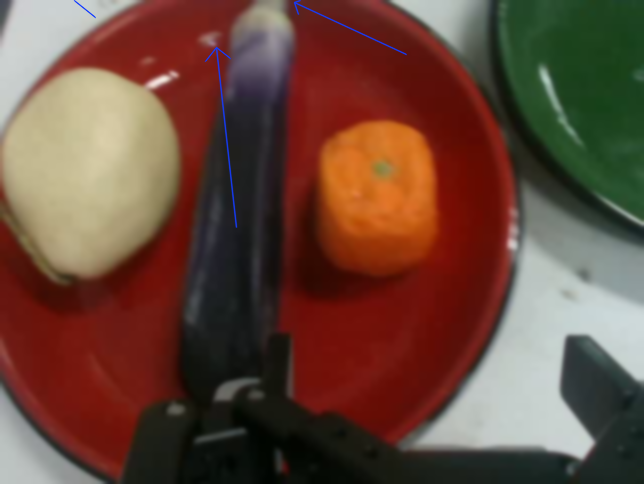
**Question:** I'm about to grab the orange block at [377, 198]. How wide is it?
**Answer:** about 4.9 cm

